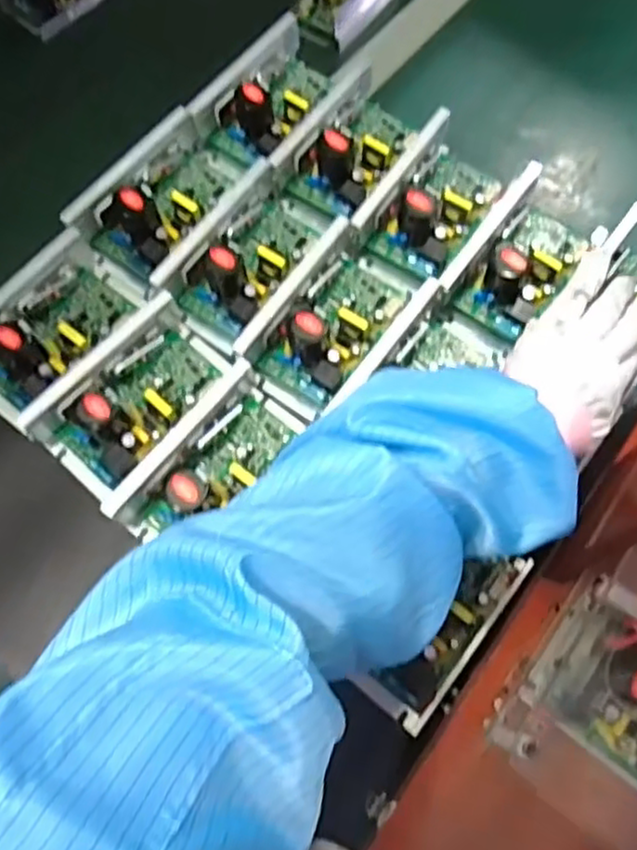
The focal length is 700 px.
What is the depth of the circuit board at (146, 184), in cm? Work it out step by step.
Edge pixels: (233, 126), (110, 259)
Physical size ≈ 14.0 cm
Size in the image = √((233 - 110)² + (259 - 126)²) = 181 px
Depth = focal length × physical size / size in the image = 700 × 14.0 / 181 = 54.1 cm
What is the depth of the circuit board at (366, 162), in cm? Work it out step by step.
Edge pixels: (298, 220), (445, 107)
Physical size ≈ 14.6 cm
Size in the image = √((445 - 298)² + (220 - 107)²) = 185 px
Depth = focal length × physical size / size in the image = 700 × 14.6 / 185 = 55.2 cm
